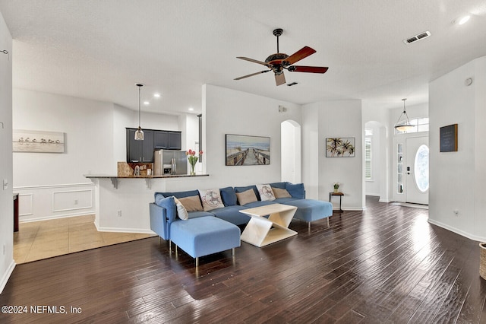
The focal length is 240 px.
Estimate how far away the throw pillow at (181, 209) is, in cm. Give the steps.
Edges: (173, 196), (187, 219)
True span ≈ 41.2 cm
Apparent span = sqrt((187 - 173)^2 + (219 - 196)^2) = 27 px
Depth = focal length * true span / apparent span = 240 * 41.2 / 27 = 366.2 cm
